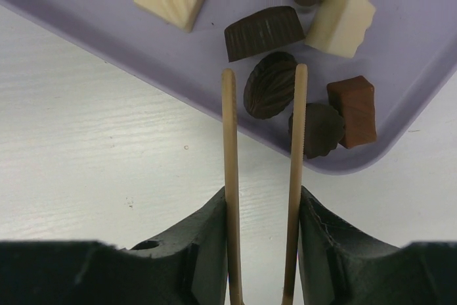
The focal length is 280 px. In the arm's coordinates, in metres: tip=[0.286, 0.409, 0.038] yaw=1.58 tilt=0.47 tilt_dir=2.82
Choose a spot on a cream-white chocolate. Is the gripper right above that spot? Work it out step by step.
Cream-white chocolate: pixel (342, 22)
Where the gripper would land: (256, 168)
Error right in the picture ~ 0.033 m
Error up in the picture ~ 0.081 m
Picture right, in the arm's axes = (cos(yaw), sin(yaw)) = (cos(1.58), sin(1.58)) = (-0.009, 1.000)
Picture up, in the arm's axes = (-sin(yaw), cos(yaw)) = (-1.000, -0.009)
Move = error right * picture right + error up * picture up = 0.033 * (-0.009, 1.000) + 0.081 * (-1.000, -0.009) = (-0.081, 0.032) m
Target = tip + move = (0.286, 0.409) + (-0.081, 0.032) = (0.205, 0.441) m
Distance to move = sqrt((-0.081)**2 + 0.032**2) = 0.087 m
Lined up (within 0.02 m)? 0.087 >= 0.02, so no
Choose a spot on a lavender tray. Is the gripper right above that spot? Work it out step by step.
Lavender tray: pixel (425, 33)
Where the gripper would land: (256, 168)
Error right in the picture ~ 0.088 m
Error up in the picture ~ 0.076 m
Picture right, in the arm's axes = (cos(yaw), sin(yaw)) = (cos(1.58), sin(1.58)) = (-0.009, 1.000)
Picture up, in the arm's axes = (-sin(yaw), cos(yaw)) = (-1.000, -0.009)
Move = error right * picture right + error up * picture up = 0.088 * (-0.009, 1.000) + 0.076 * (-1.000, -0.009) = (-0.077, 0.087) m
Target = tip + move = (0.286, 0.409) + (-0.077, 0.087) = (0.209, 0.496) m
Distance to move = sqrt((-0.077)**2 + 0.087**2) = 0.116 m
Lined up (within 0.02 m)? 0.116 >= 0.02, so no
